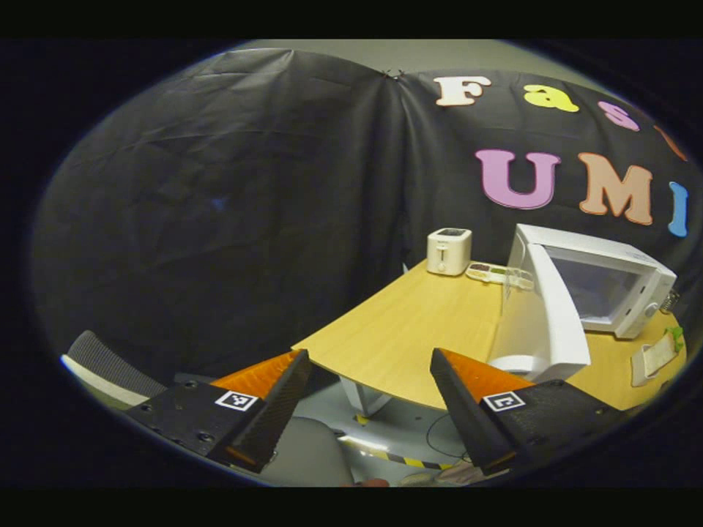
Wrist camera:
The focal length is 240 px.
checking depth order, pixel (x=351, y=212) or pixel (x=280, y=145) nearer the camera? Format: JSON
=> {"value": "pixel (x=280, y=145)"}
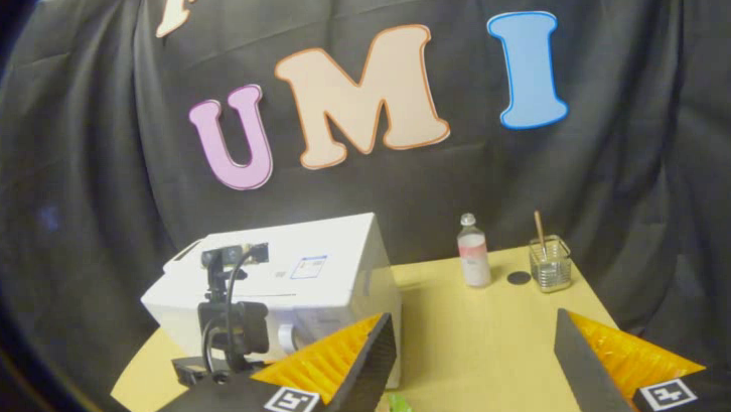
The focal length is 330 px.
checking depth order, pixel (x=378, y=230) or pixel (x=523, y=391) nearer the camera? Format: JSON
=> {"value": "pixel (x=523, y=391)"}
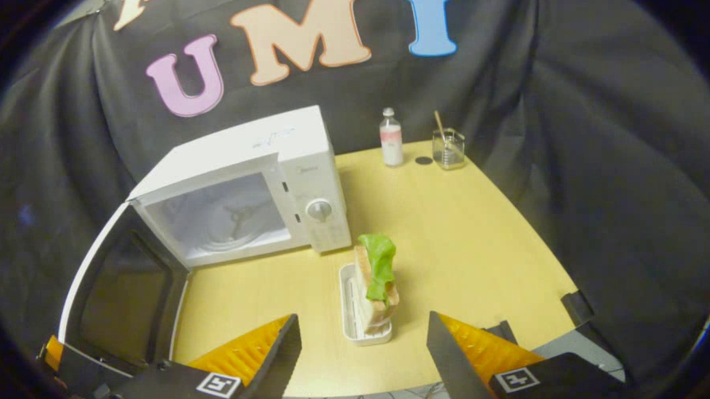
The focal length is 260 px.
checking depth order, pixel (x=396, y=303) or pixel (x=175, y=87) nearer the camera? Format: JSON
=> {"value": "pixel (x=396, y=303)"}
